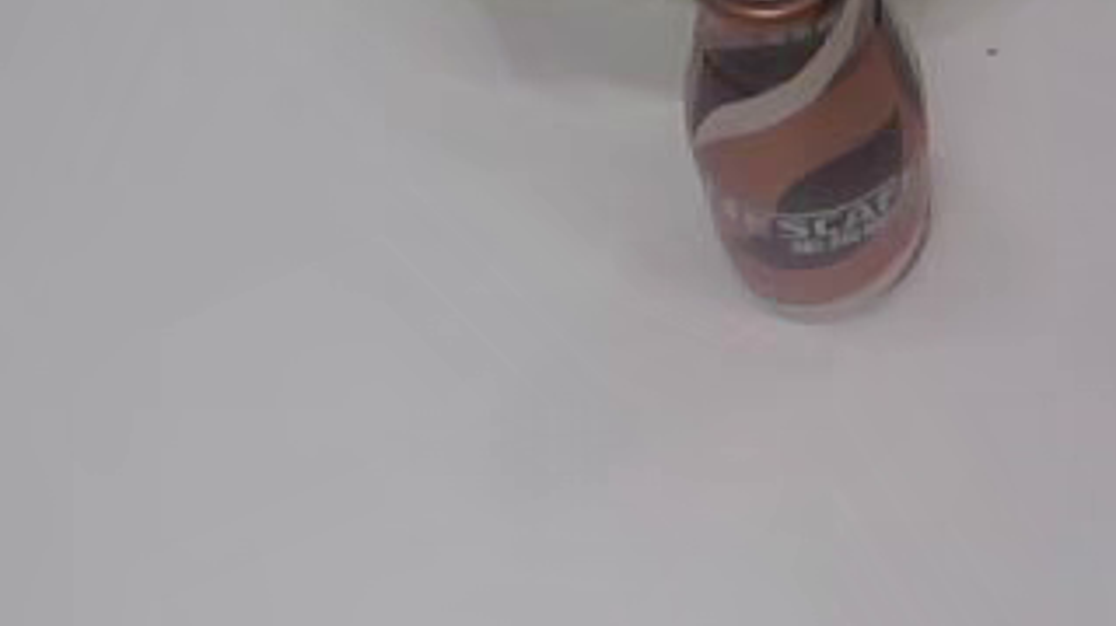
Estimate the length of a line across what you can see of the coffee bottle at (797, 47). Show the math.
Actual size ≈ 4.5 cm
Endpoints: (691, 79), (892, 20)
Size in the image = √((892 − 691)² + (79 − 20)²) = 209 px
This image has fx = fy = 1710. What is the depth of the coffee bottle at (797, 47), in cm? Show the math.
Depth = focal length × actual size / size in the image = 1710 × 4.5 / 209 = 36.8 cm
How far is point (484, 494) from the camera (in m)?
0.481
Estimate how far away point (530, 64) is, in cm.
51.4
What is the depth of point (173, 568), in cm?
49.5
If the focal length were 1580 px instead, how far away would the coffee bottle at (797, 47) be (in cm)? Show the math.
Depth = focal length × actual size / size in the image = 1580 × 4.5 / 209 = 34.0 cm
